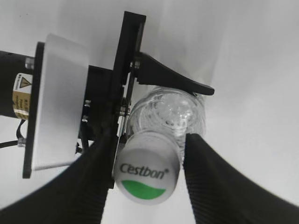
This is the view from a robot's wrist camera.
fingertip-to-cap at (146,175) displacement - left by 0.001 m, down by 0.002 m and back by 0.016 m
